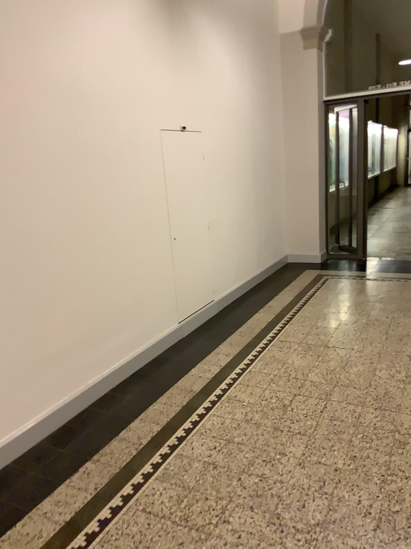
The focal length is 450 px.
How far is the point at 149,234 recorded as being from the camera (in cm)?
353

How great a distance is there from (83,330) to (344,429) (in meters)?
1.67

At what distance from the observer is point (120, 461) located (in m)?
2.32

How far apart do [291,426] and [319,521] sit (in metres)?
0.67

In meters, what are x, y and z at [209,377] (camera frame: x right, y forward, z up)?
(0.04, 3.16, -0.76)

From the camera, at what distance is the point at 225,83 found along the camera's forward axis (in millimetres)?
4562

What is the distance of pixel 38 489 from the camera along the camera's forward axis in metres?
2.16

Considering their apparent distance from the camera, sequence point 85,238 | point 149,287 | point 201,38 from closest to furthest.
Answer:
point 85,238 < point 149,287 < point 201,38

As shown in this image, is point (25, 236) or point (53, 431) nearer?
point (25, 236)

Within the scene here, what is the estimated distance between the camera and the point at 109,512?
6.50 ft

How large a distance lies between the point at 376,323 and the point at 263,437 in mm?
1912

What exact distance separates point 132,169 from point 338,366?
6.66 feet

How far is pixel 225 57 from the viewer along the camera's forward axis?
456cm

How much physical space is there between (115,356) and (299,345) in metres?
1.43

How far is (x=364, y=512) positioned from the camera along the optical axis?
1.89 meters

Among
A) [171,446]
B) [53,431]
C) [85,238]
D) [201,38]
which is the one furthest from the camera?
[201,38]

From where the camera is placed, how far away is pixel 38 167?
252 centimetres

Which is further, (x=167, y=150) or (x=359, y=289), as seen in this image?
(x=359, y=289)

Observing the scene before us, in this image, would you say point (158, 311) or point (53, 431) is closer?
point (53, 431)

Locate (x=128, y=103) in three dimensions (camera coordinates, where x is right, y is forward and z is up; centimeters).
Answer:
(-54, 319, 116)

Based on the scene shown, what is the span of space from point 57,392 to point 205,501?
119 cm

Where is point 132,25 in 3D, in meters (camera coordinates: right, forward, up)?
(-0.51, 3.19, 1.70)

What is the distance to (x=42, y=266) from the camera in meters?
2.57
